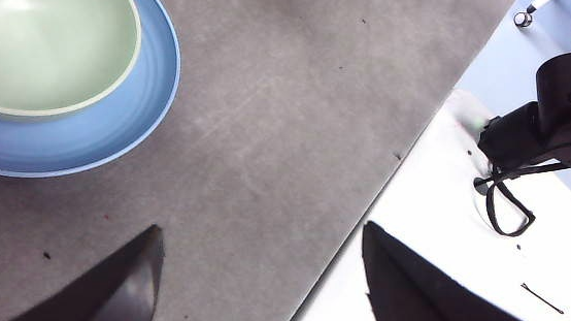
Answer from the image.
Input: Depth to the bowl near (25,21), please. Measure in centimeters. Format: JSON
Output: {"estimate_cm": 31.9}
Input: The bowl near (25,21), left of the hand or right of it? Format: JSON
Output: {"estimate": "left"}
